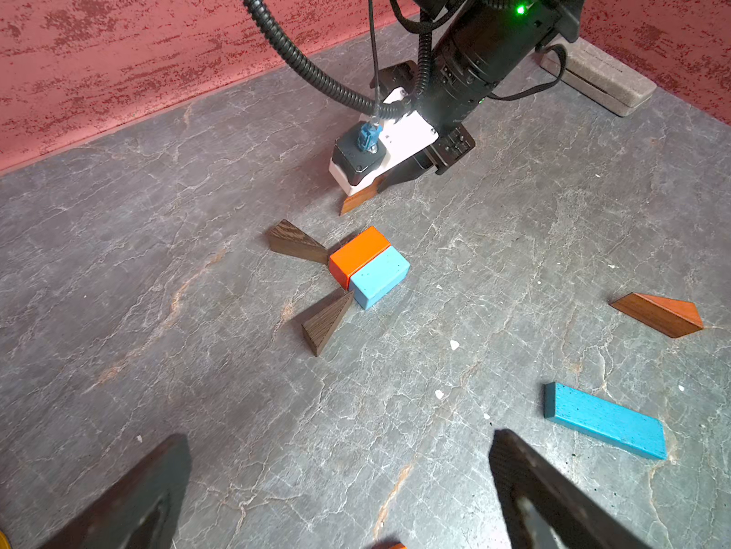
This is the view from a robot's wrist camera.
Give the lateral move that would center the gripper on the orange bar. right by 2.3 centimetres
Determine the axial distance between the fingertips and the orange bar. 23.0 centimetres
